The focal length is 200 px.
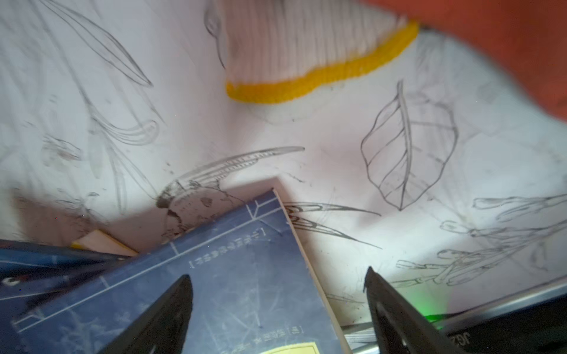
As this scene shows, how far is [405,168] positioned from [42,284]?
230 millimetres

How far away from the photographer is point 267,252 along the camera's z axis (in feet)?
0.36

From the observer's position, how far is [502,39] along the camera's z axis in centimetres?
6.2

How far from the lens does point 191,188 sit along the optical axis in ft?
0.42

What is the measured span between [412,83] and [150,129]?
0.14 metres

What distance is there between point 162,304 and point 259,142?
0.252 feet

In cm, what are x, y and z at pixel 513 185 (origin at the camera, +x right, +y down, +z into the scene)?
(10.6, 0.6, 9.0)

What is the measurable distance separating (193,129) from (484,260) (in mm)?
172

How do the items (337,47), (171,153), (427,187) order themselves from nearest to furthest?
(337,47) → (427,187) → (171,153)

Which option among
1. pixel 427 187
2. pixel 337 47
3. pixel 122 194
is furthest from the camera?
pixel 122 194

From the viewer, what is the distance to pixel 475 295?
0.12 metres

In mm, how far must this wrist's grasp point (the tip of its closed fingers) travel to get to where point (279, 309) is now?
32

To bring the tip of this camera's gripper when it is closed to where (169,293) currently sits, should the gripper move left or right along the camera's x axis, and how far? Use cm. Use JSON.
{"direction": "left", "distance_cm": 4.2}

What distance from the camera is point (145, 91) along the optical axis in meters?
0.11

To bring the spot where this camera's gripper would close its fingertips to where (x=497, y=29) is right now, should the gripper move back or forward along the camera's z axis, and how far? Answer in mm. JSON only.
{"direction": "back", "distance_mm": 34}

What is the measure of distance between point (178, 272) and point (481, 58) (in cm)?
17.0

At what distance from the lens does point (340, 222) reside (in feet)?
0.38

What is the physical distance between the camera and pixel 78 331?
0.13 metres

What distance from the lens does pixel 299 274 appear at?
0.367ft

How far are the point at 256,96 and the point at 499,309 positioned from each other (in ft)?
0.59

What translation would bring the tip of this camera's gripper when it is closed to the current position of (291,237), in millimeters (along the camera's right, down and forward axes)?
(8, -17, 14)

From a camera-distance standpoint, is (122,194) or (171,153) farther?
(122,194)

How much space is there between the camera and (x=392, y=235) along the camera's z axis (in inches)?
4.45

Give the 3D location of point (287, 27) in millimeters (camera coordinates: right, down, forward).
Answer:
(3, -51, 75)

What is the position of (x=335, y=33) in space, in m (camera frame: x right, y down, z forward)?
(0.021, -0.047, 0.072)

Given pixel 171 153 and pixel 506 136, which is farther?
pixel 171 153

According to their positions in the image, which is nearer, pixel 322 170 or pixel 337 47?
pixel 337 47
